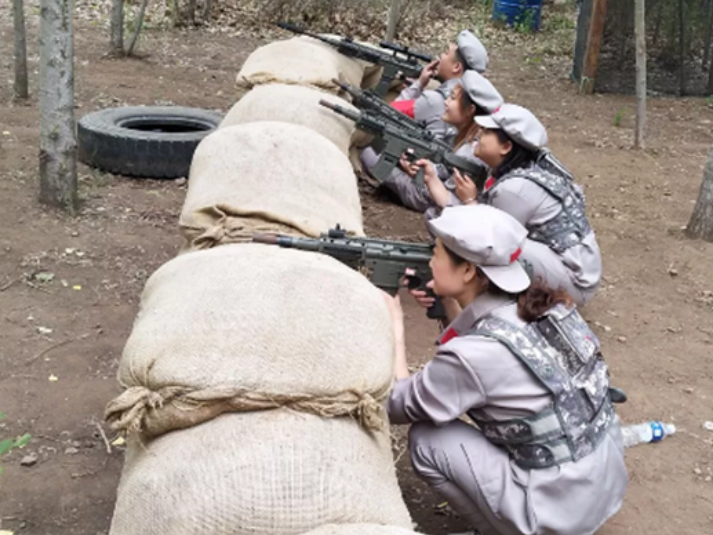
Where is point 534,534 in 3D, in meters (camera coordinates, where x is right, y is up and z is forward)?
(0.53, -0.79, 2.55)

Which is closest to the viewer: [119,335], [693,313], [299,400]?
[299,400]

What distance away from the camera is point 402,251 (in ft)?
9.73

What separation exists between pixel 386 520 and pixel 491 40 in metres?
10.3

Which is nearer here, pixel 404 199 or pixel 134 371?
pixel 134 371

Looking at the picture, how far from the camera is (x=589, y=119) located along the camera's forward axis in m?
8.14

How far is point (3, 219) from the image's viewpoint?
15.1 ft

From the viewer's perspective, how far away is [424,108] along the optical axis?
5.65 meters

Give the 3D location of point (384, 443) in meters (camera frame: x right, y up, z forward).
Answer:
(0.07, -0.46, 2.27)

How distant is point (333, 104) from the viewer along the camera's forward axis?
482 cm

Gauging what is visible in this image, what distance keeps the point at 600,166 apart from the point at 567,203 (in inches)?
126

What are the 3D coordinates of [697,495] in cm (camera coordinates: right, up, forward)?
(129, -86, 320)

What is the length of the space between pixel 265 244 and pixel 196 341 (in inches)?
28.8

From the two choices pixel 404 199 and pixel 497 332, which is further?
pixel 404 199

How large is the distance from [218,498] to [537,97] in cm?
760

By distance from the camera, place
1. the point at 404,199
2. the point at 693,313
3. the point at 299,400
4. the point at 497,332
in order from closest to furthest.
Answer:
the point at 299,400 < the point at 497,332 < the point at 693,313 < the point at 404,199

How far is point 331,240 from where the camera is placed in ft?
9.64

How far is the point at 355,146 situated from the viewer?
5.92m

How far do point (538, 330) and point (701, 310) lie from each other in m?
2.53

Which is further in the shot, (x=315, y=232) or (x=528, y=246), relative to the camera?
(x=528, y=246)

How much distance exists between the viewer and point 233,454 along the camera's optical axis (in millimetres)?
1932

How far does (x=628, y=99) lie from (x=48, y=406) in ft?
23.7

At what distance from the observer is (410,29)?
10.9 metres
